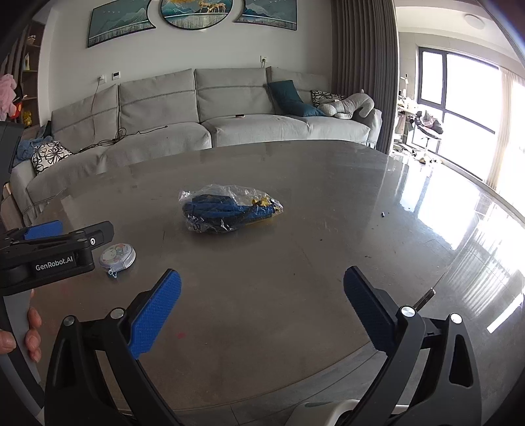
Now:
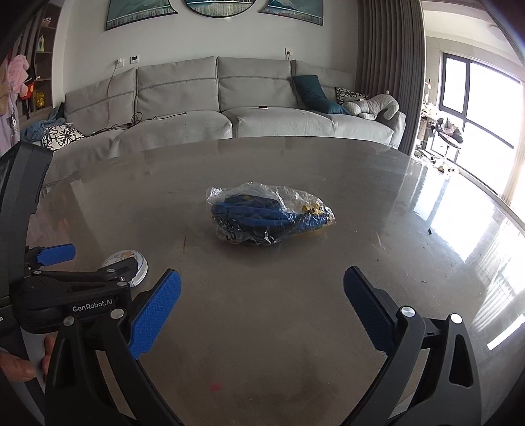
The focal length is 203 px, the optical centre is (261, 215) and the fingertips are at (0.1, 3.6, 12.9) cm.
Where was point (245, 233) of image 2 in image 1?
[207, 223]
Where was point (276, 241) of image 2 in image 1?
[231, 229]
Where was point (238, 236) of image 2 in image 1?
[202, 226]
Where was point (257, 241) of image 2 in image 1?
[216, 229]
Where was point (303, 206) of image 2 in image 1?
[252, 200]
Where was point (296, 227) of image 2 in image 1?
[246, 216]
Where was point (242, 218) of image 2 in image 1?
[204, 212]
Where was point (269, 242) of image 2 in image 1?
[225, 229]
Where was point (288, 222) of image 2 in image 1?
[239, 212]
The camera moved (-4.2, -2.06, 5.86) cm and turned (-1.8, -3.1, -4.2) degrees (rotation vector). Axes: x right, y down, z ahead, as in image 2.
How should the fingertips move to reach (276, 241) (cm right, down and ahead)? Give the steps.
Match in image 1: (231, 229)
Lens distortion: small
Without the rotation = (231, 229) rotated by (1.8, 3.1, 4.2) degrees = (241, 221)
Shift in x = 241 − 276 = -35 px
Pixels from centre = 241 − 261 = -20 px
Depth = (focal length × move right − pixels from centre × move ahead) ÷ shift = (203 × (-4.2) − (-20) × 5.86) ÷ (-35) = (-852.6 − (-117.2)) ÷ (-35) = -735.4 ÷ (-35) = 21.0 cm
Right of the camera = (x − centre x) × depth ÷ focal length = (276 − 261) × 21.0 ÷ 203 = 1.6 cm
Down from the camera = (y − centre y) × depth ÷ focal length = (241 − 215) × 21.0 ÷ 203 = 2.7 cm
Offset = (right, down, depth) − fingertips = (1.6, 2.7, 21.0) − (0.1, 3.6, 12.9) = (1.5, -0.9, 8.1) cm
Would closing now pinch that exact spot? no
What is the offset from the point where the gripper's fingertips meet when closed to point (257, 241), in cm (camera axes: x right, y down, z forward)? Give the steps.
Match in image 1: (216, 229)
Lens distortion: small
Without the rotation = (216, 229) rotated by (1.8, 3.1, 4.2) degrees = (227, 220)
Shift in x = 227 − 257 = -30 px
Pixels from centre = 227 − 261 = -34 px
Depth = (focal length × move right − pixels from centre × move ahead) ÷ shift = (203 × (-4.2) − (-34) × 5.86) ÷ (-30) = (-852.6 − (-199.24)) ÷ (-30) = -653.36 ÷ (-30) = 21.8 cm
Right of the camera = (x − centre x) × depth ÷ focal length = (257 − 261) × 21.8 ÷ 203 = -0.4 cm
Down from the camera = (y − centre y) × depth ÷ focal length = (241 − 215) × 21.8 ÷ 203 = 2.8 cm
Offset = (right, down, depth) − fingertips = (-0.4, 2.8, 21.8) − (0.1, 3.6, 12.9) = (-0.5, -0.8, 8.9) cm
Would closing now pinch that exact spot? no
